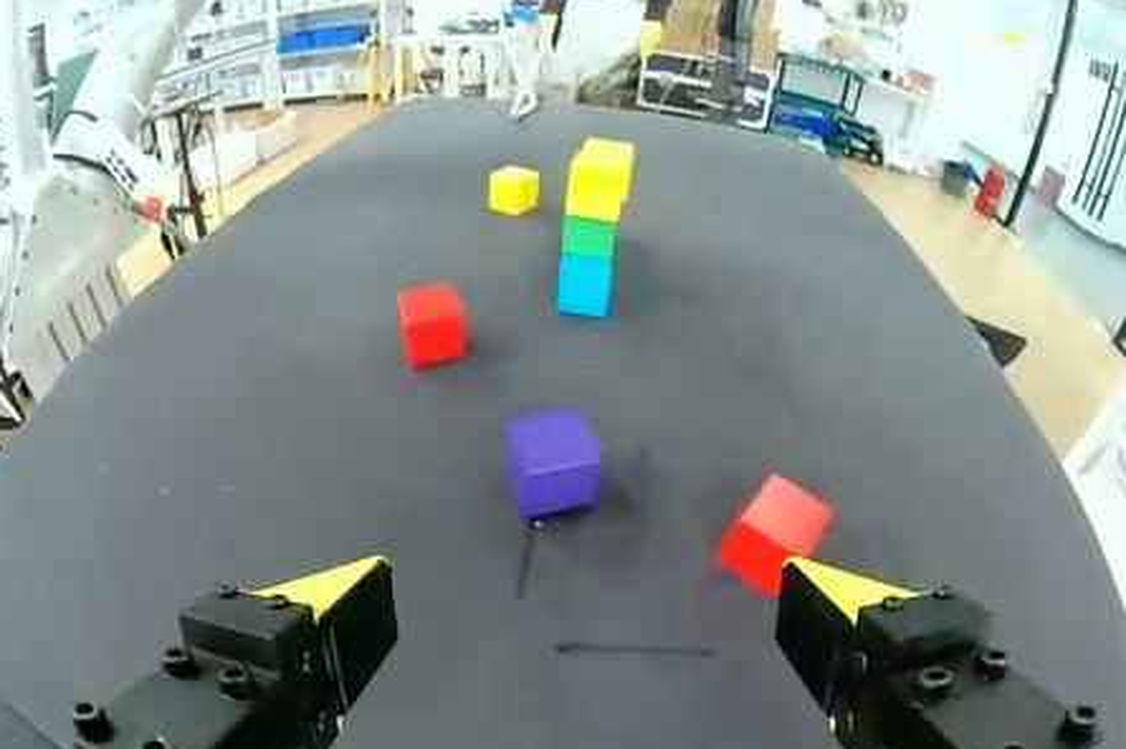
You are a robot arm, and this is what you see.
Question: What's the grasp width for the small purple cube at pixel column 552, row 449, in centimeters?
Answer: approx. 3.4 centimeters

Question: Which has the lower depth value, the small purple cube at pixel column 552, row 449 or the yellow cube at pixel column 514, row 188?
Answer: the small purple cube

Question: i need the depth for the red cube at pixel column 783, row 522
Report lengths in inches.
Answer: approx. 7.2 inches

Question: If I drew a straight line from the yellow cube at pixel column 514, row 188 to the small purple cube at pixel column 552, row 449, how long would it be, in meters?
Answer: approx. 0.283 meters

